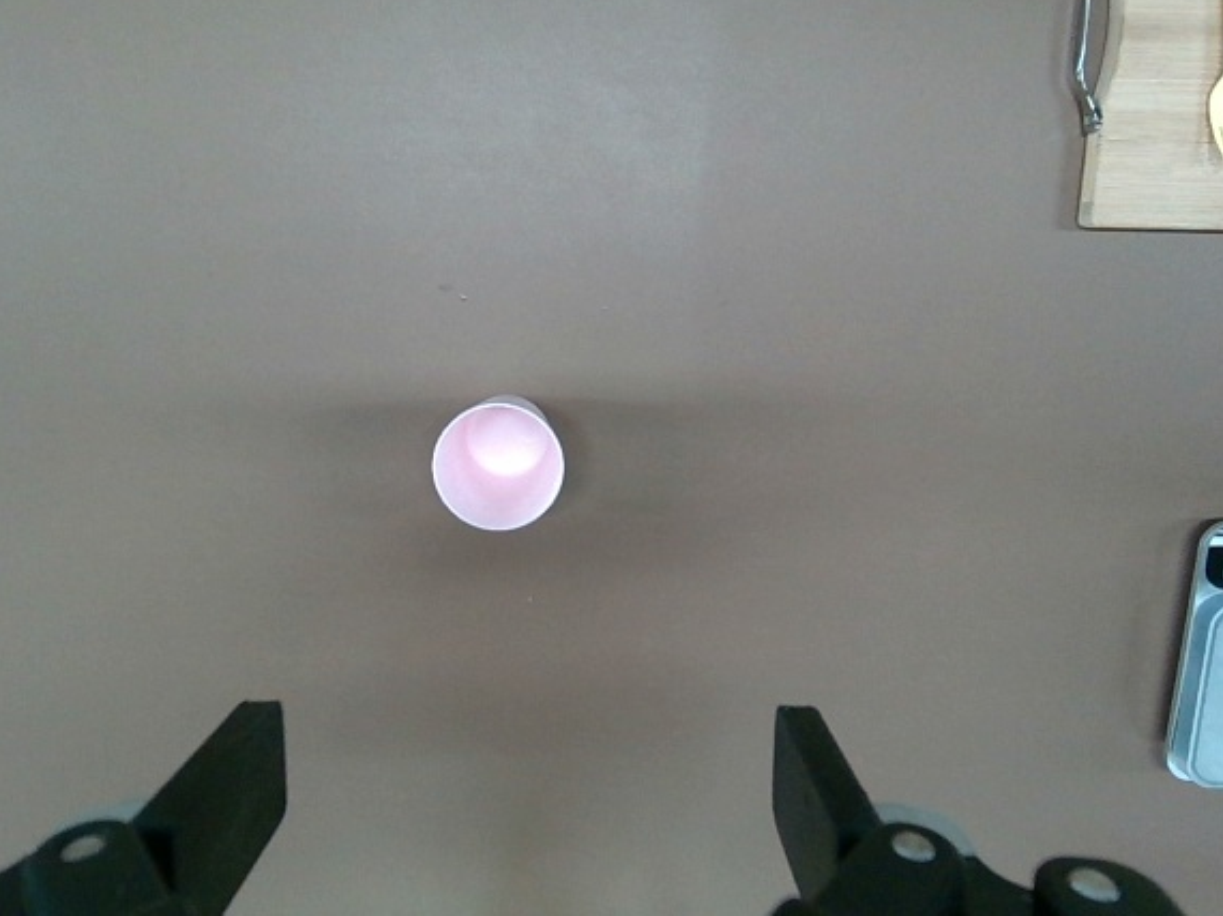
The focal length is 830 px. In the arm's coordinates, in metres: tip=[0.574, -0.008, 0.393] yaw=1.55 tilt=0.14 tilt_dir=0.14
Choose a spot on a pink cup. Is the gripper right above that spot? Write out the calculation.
Pink cup: pixel (498, 466)
Where the gripper would land: (555, 366)
Gap right in the image ≈ -0.041 m
Gap up in the image ≈ -0.066 m
Image right, in the arm's axes = (cos(yaw), sin(yaw)) = (cos(1.55), sin(1.55)) = (0.021, 1.000)
Image up, in the arm's axes = (-sin(yaw), cos(yaw)) = (-1.000, 0.021)
Move = gap right × image right + gap up × image up = -0.041 × (0.021, 1.000) + (-0.066) × (-1.000, 0.021) = (0.065, -0.042) m
Target = tip + move = (0.574, -0.008) + (0.065, -0.042) = (0.639, -0.050) m
Length of the move = √(0.065² + (-0.042)²) = 0.077 m
Lined up (within 0.02 m)? 0.077 ≥ 0.02, so no
